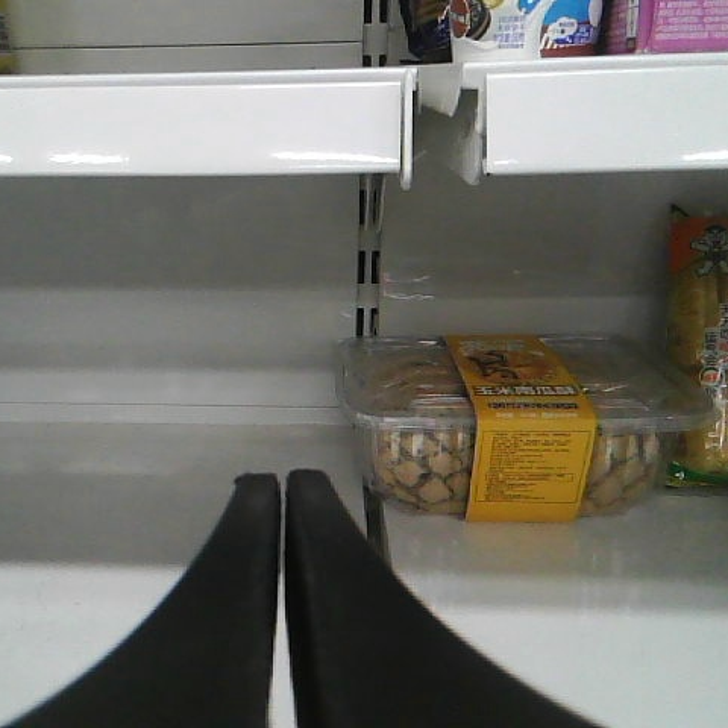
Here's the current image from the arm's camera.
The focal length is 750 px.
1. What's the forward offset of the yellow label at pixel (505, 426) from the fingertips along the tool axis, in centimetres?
approximately 31.7 cm
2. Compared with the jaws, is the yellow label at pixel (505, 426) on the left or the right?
right
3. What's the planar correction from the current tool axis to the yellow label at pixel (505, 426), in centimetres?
right 14.6 cm, down 15.0 cm
